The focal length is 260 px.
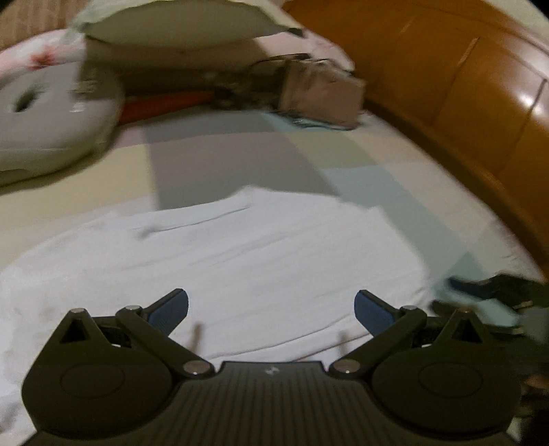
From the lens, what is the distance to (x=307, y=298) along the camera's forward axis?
20.6 cm

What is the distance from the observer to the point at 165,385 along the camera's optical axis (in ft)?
0.16

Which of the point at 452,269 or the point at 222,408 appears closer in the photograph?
the point at 222,408

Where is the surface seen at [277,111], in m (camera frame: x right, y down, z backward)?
(0.014, -0.267, -0.524)

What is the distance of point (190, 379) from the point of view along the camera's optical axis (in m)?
0.05

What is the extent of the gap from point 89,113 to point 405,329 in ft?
1.35

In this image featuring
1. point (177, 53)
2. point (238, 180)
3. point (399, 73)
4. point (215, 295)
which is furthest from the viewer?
point (399, 73)

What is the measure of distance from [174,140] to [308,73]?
34.3 cm

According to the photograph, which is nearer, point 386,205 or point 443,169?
point 386,205

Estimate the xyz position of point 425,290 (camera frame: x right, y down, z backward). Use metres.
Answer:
(0.160, 0.061, -0.226)

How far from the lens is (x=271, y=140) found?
1.346 feet

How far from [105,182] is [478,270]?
53.2 centimetres

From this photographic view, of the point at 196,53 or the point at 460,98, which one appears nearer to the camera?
the point at 196,53

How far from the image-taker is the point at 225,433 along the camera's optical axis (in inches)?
1.42

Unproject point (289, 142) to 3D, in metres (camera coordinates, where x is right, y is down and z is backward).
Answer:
(0.032, -0.153, -0.422)

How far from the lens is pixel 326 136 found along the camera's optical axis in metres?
0.49

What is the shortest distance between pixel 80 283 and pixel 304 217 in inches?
8.99

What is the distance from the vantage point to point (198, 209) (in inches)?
9.89

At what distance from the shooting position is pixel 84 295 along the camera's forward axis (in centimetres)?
15.7

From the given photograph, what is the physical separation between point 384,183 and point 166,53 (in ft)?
1.67

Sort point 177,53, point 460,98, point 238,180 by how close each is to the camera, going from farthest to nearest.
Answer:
1. point 460,98
2. point 177,53
3. point 238,180

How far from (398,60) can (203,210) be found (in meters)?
0.87

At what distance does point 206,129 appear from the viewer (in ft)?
1.28
